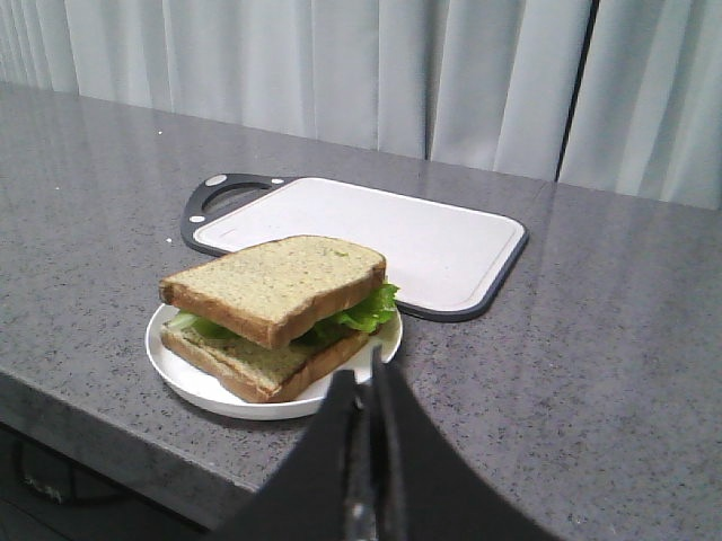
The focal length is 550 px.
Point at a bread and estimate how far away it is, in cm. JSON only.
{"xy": [254, 290], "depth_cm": 36.4}
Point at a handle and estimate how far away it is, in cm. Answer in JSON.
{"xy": [199, 213], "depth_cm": 62.0}
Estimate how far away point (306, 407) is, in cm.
33.8
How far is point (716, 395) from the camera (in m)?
0.39
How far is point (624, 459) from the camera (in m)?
0.33
